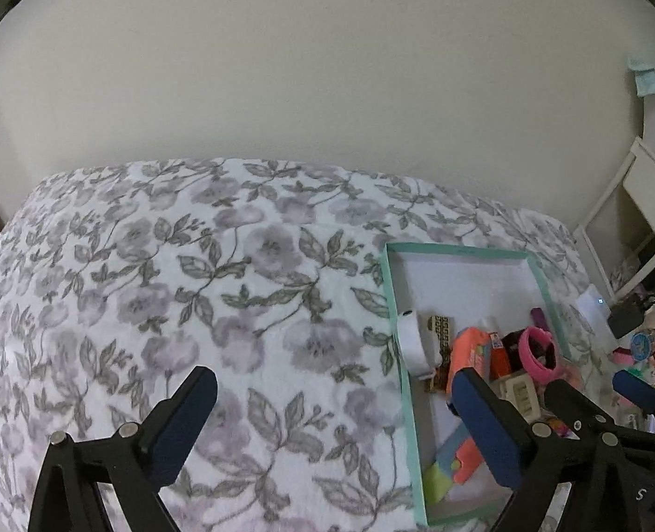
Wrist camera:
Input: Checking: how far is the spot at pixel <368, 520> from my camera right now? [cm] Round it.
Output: 17 cm
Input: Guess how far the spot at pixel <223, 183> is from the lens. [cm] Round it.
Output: 41 cm
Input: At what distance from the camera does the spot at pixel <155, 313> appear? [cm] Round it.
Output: 27 cm
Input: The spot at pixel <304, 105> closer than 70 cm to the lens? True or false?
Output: true
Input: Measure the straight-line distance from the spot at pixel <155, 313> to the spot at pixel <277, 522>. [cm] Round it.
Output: 25 cm
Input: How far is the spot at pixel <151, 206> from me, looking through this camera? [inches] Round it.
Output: 15 in
